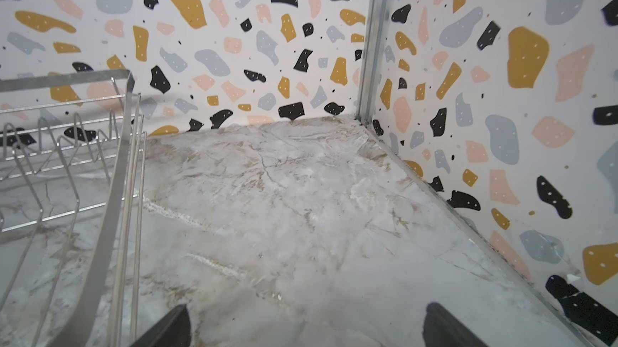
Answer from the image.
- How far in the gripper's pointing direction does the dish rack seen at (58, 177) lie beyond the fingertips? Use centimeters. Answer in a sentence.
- Moving straight along its axis, the tool tip reaches the level of the dish rack seen at (58, 177) after 24.4 cm.
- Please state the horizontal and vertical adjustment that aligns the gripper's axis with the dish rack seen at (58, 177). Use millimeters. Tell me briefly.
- It's 349 mm to the left and 62 mm down.
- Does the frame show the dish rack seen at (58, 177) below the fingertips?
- No.
